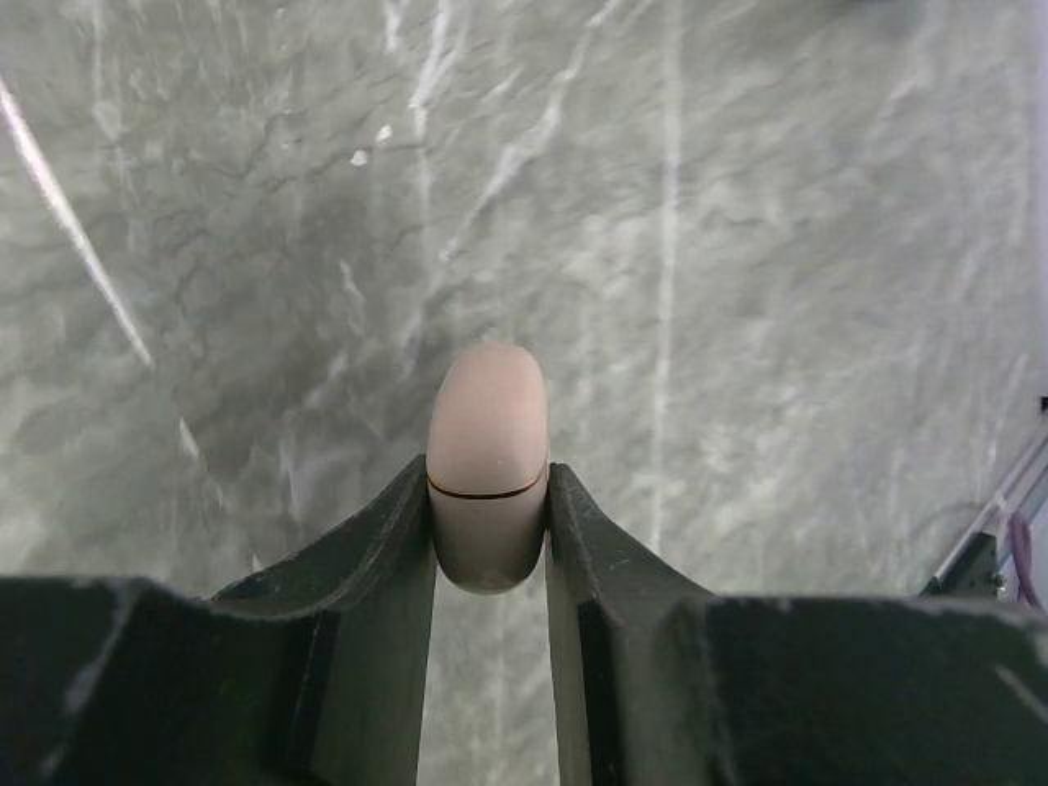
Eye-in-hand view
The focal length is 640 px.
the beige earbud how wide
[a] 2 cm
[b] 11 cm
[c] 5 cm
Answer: [a] 2 cm
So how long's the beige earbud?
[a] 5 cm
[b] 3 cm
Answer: [a] 5 cm
